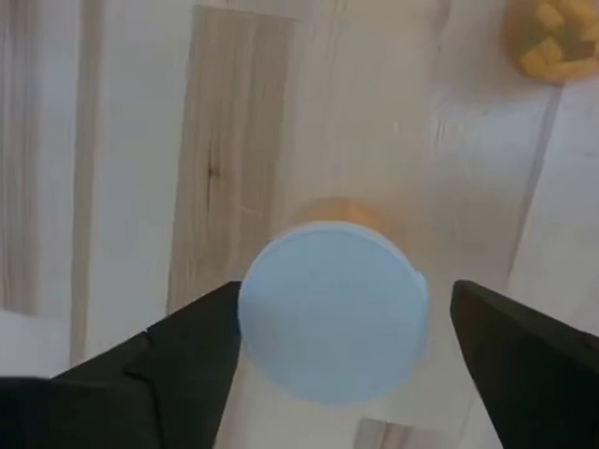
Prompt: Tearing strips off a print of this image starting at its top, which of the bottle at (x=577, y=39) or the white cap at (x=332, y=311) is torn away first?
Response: the bottle

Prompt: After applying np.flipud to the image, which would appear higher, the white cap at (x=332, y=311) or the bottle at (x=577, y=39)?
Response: the white cap

